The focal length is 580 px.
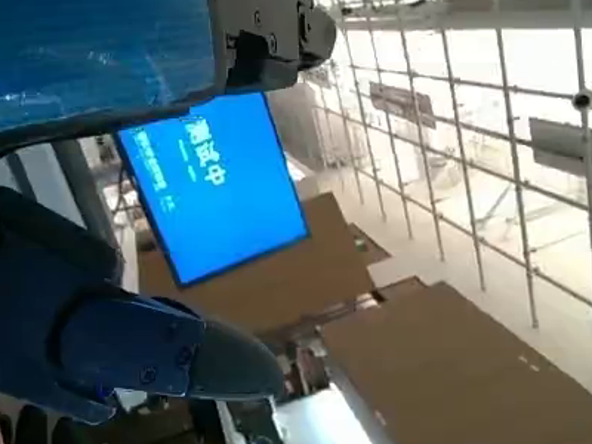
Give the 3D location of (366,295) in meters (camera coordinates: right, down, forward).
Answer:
(0.405, 0.431, 3.528)

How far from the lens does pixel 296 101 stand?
5430mm

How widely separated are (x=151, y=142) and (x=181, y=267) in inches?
11.08

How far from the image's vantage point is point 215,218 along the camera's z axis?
1267 mm

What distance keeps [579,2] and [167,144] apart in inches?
92.08

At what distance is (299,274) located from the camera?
348.2cm

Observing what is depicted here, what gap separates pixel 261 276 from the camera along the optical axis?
3442 mm

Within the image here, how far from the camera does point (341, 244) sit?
141.94 inches

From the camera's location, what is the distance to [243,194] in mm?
1277

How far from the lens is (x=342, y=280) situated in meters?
3.527

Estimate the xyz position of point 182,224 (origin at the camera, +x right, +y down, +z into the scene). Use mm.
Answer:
(-247, 5, 1246)

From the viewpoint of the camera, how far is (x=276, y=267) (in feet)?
11.400

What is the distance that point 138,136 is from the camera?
1169mm

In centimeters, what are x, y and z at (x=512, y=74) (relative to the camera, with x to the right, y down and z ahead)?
(120.6, -83.0, 339.3)
